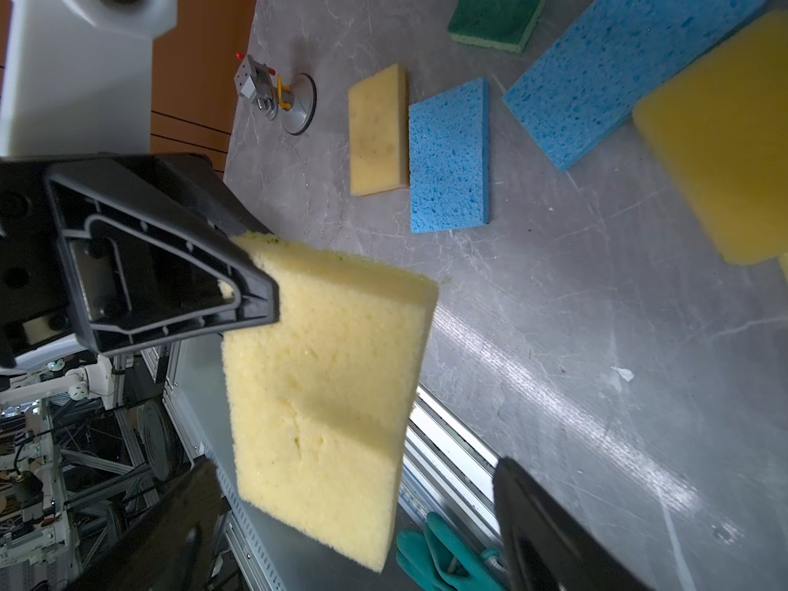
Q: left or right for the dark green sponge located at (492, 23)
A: Right
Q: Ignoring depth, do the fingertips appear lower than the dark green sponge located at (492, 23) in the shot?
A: Yes
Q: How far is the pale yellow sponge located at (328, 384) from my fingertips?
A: Around 25 millimetres
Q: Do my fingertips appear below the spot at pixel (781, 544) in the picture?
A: No
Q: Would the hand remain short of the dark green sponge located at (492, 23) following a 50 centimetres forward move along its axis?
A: No
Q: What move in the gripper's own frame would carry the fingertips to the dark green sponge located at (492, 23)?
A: 117 millimetres to the right / 146 millimetres up / 273 millimetres forward
